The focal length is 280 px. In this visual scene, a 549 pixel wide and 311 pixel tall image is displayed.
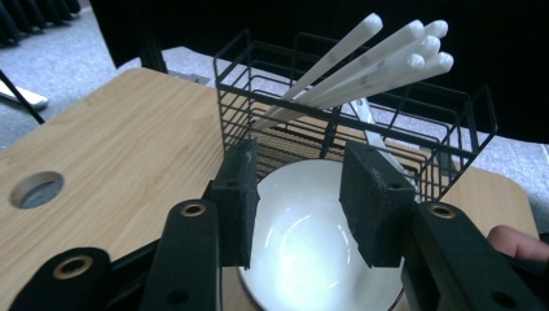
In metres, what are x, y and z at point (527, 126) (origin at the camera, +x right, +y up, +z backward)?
(0.990, 0.117, -1.092)

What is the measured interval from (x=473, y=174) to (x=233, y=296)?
32.8 cm

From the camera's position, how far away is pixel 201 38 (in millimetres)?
1379

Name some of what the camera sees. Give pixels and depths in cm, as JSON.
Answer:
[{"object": "white bowl", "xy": [311, 253], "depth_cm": 21.3}]

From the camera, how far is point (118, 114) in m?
0.389

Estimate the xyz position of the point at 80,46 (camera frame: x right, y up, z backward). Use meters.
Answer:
(-1.198, 0.681, -1.725)

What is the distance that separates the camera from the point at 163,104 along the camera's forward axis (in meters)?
0.410

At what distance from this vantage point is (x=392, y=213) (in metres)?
0.077

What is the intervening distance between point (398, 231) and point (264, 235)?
0.456 ft

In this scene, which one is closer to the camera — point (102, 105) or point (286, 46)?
point (102, 105)

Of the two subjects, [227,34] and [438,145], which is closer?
[438,145]

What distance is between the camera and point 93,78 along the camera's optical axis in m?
1.504

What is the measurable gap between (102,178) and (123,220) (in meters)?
0.067

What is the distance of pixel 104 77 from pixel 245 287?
1.696m

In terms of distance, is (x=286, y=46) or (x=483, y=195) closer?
(x=483, y=195)

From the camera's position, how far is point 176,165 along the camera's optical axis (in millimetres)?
334

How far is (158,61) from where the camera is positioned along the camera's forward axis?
4.458 ft

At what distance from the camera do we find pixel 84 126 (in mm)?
369
